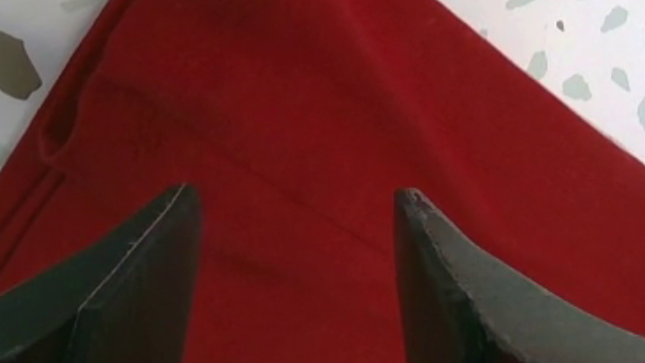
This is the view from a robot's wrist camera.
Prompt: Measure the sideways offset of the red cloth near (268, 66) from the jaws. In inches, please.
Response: Left 0.4 inches.

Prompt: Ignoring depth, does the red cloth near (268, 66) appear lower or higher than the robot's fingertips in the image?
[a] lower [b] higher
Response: b

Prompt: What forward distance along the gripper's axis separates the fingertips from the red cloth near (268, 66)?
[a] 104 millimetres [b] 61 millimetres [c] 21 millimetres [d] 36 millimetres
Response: b

